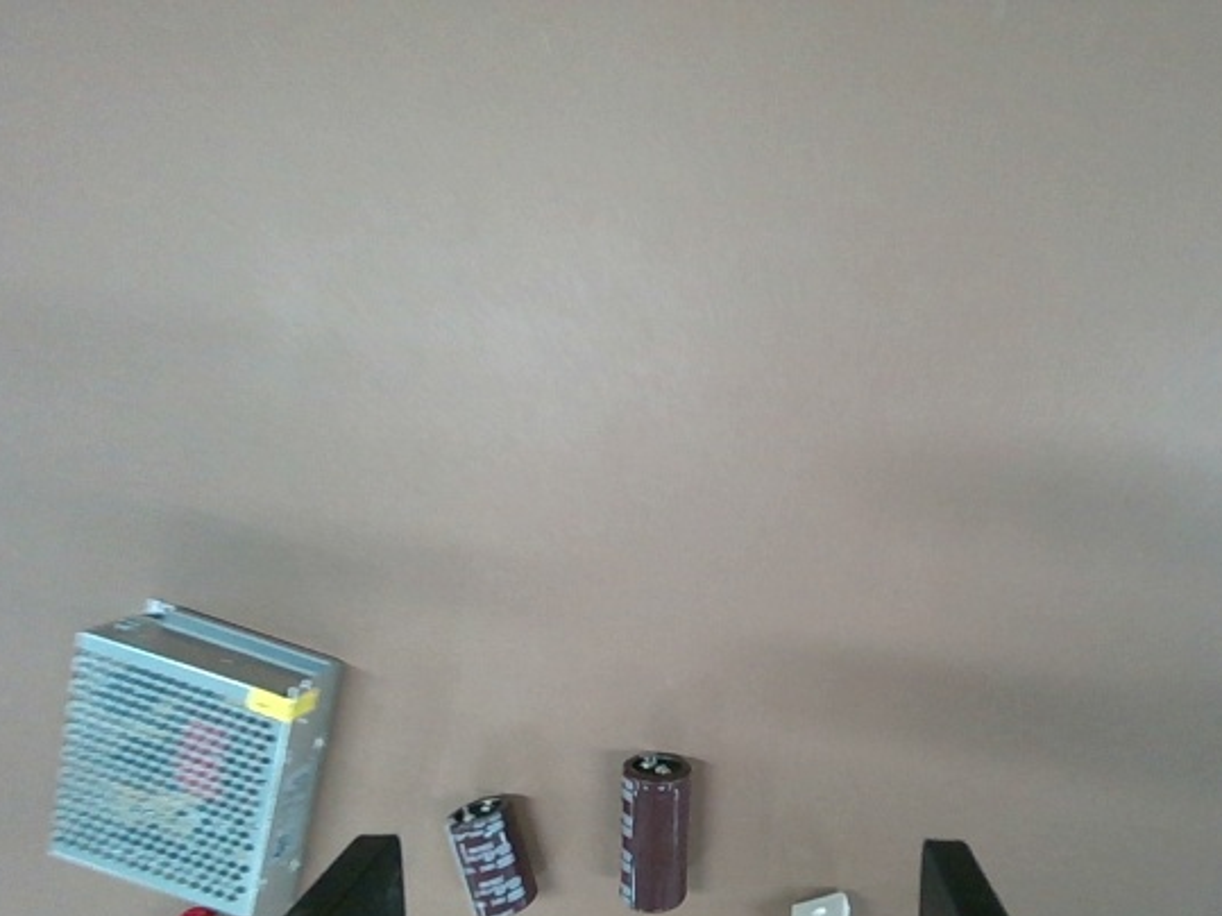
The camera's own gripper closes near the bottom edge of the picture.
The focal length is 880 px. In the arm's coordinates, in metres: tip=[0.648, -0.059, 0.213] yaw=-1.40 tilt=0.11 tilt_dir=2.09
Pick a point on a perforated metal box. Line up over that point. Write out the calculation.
Perforated metal box: at (198, 715)
Going straight down, the gripper lands at: (747, 635)
Gap right in the picture ≈ -0.232 m
Gap up in the picture ≈ -0.029 m
Picture right, in the arm's axes = (cos(yaw), sin(yaw)) = (cos(-1.40), sin(-1.40)) = (0.170, -0.985)
Picture up, in the arm's axes = (-sin(yaw), cos(yaw)) = (0.985, 0.170)
Move = gap right · picture right + gap up · picture up = -0.232 · (0.170, -0.985) + (-0.029) · (0.985, 0.170) = (-0.068, 0.224) m
New position = tip + move = (0.648, -0.059) + (-0.068, 0.224) = (0.580, 0.165) m
Distance to move = √((-0.068)² + 0.224²) = 0.234 m
Lined up before moving (within 0.02 m)? 0.234 ≥ 0.02, so no
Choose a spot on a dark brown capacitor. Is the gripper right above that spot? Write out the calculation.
Dark brown capacitor: at (656, 776)
Going straight down, the gripper lands at: (747, 635)
Gap right in the picture ≈ -0.037 m
Gap up in the picture ≈ -0.057 m
Picture right, in the arm's axes = (cos(yaw), sin(yaw)) = (cos(-1.40), sin(-1.40)) = (0.170, -0.985)
Picture up, in the arm's axes = (-sin(yaw), cos(yaw)) = (0.985, 0.170)
Move = gap right · picture right + gap up · picture up = -0.037 · (0.170, -0.985) + (-0.057) · (0.985, 0.170) = (-0.062, 0.027) m
New position = tip + move = (0.648, -0.059) + (-0.062, 0.027) = (0.586, -0.032) m
Distance to move = √((-0.062)² + 0.027²) = 0.068 m
Lined up (within 0.02 m)? 0.068 ≥ 0.02, so no
